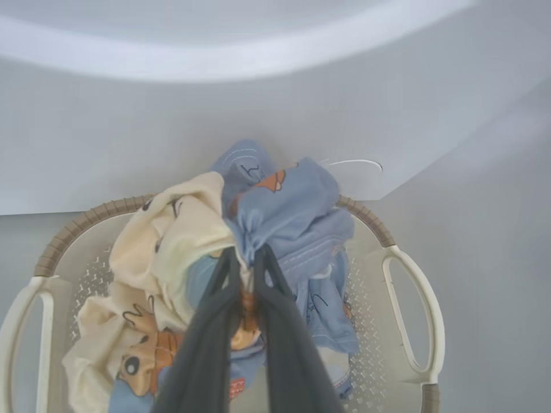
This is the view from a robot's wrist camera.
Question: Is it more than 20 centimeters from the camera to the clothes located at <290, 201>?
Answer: no

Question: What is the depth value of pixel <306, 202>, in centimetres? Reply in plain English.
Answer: Maybe 11.0 centimeters.

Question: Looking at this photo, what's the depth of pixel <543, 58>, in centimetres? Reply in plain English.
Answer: That's 20.7 centimeters.

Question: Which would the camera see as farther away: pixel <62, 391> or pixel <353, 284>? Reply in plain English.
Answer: Pixel <353, 284> is farther.

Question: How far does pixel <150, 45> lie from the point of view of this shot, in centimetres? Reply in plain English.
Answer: Close to 15.9 centimeters.

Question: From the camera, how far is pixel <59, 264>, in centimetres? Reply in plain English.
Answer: Somewhere near 18.7 centimeters.

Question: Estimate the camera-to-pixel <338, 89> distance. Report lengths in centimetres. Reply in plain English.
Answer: I'd estimate 20.1 centimeters.

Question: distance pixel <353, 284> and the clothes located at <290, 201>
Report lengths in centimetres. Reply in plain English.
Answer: Close to 22.6 centimeters.

